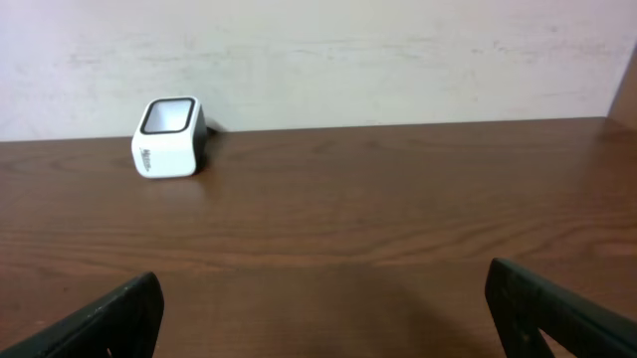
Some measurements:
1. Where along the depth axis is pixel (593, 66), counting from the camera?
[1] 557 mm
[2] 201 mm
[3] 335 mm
[1]
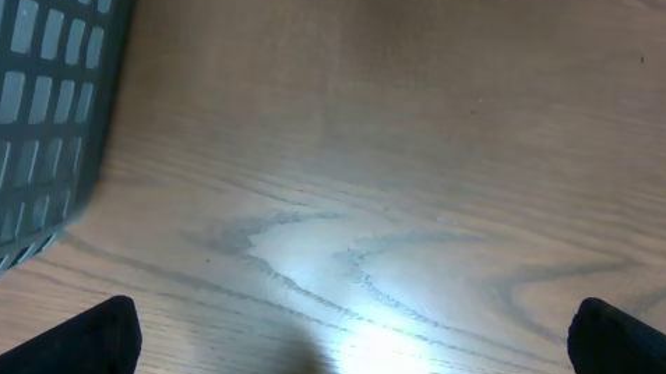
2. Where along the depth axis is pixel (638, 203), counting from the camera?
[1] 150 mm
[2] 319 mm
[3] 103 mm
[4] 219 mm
[2]
